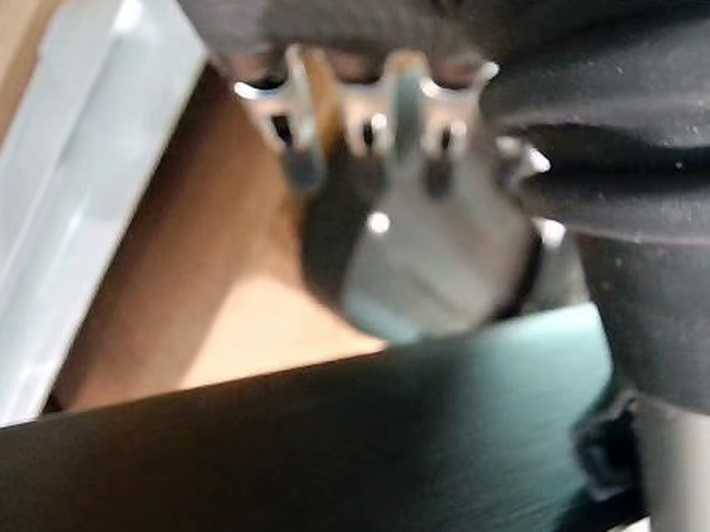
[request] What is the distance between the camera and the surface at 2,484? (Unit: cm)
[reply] Roughly 10.0 centimetres
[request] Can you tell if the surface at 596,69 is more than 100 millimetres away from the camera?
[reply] Nope
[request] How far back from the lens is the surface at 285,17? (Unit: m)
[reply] Roughly 0.084 metres
